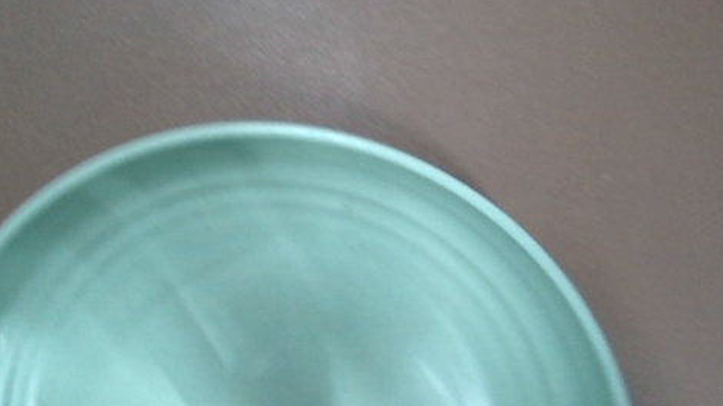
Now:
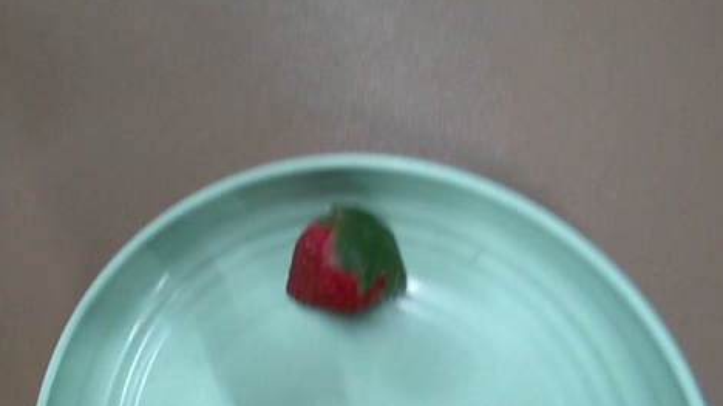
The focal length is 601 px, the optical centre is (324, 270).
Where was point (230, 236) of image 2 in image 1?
[118, 216]
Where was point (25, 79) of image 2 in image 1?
out of view
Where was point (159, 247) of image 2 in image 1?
[42, 239]
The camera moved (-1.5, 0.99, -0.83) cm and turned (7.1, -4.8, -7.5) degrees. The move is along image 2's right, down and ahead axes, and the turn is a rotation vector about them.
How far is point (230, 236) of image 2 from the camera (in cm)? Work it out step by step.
In image 1: (118, 216)
Lens distortion: small
With the camera's turn undone = (118, 216) rotated by (-7.1, 4.8, 7.5) degrees = (177, 268)
Parallax in x = 177 - 230 = -53 px
Pixels from centre = 177 - 324 = -147 px
Depth = (focal length · move right - pixels from centre · move ahead) / parallax = (601 · (-1.5) - (-147) · (-0.83)) / (-53) = (-901.5 - 122.01) / (-53) = -1023.51 / (-53) = 19.3 cm
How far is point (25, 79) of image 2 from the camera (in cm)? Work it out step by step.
In image 1: out of view, so can't triangulate
Depth by eye ≈ 22.0 cm
